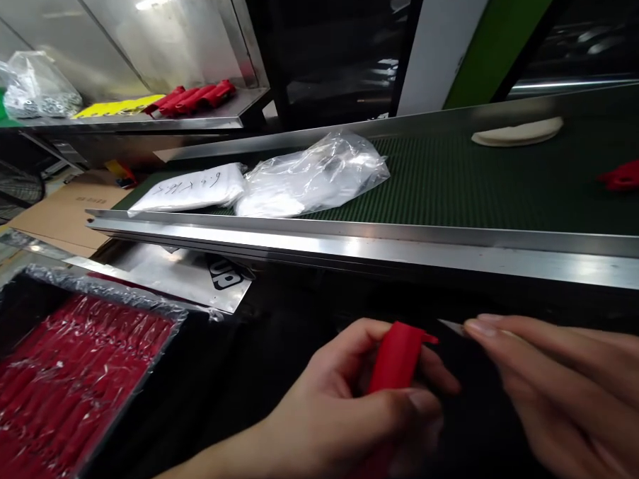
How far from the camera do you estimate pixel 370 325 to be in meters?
0.157

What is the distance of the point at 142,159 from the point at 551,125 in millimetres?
1069

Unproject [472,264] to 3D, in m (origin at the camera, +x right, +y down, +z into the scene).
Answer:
(0.151, 0.033, 0.246)

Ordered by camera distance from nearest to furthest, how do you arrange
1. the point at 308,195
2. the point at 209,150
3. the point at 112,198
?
the point at 308,195 < the point at 209,150 < the point at 112,198

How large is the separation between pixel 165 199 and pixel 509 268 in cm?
53.4

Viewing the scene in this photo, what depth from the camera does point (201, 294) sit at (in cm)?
57.5

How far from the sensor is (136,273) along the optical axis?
24.90 inches

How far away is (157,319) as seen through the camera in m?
0.486

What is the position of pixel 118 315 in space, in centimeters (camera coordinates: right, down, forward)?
(-49.2, 24.5, 50.3)

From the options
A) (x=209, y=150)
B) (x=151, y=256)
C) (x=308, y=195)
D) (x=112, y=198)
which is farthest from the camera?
(x=112, y=198)

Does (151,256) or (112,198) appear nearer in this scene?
(151,256)

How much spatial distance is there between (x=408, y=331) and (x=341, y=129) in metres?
0.407

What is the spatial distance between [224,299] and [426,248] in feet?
1.655

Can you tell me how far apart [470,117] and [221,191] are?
1.519ft

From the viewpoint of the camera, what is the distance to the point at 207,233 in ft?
1.303

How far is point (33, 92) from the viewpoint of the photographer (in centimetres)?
46.1

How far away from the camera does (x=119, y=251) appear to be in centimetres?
66.9

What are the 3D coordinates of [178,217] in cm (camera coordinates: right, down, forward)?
(-26.3, -5.6, 38.8)

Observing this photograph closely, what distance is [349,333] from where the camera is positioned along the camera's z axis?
15.7 centimetres

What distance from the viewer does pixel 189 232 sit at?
40.5cm

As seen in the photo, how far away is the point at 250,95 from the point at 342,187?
327 millimetres

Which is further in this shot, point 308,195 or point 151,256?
point 151,256

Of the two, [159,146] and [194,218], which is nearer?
[194,218]
